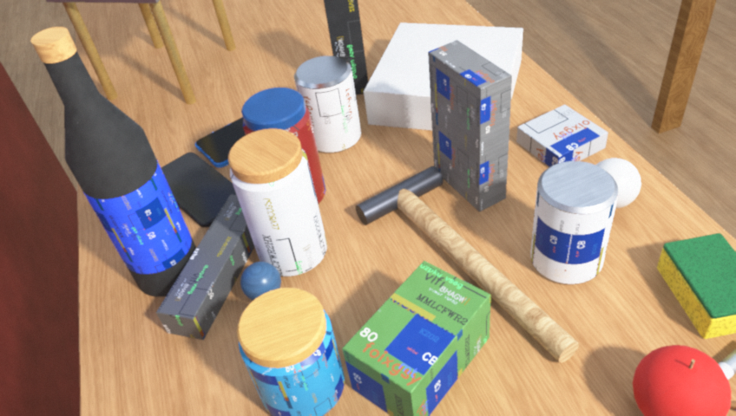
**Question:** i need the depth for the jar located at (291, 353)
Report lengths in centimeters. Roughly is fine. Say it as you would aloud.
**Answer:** fifty centimetres

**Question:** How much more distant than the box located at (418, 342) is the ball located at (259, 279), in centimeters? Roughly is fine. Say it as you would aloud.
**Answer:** eleven centimetres

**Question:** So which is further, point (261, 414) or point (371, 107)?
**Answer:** point (371, 107)

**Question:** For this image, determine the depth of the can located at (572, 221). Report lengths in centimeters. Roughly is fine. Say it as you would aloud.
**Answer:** fifty-eight centimetres

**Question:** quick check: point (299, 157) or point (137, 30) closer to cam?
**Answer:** point (299, 157)

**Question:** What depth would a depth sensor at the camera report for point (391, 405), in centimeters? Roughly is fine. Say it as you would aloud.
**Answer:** fifty-five centimetres

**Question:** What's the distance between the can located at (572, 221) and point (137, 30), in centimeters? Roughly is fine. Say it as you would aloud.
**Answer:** ninety-three centimetres

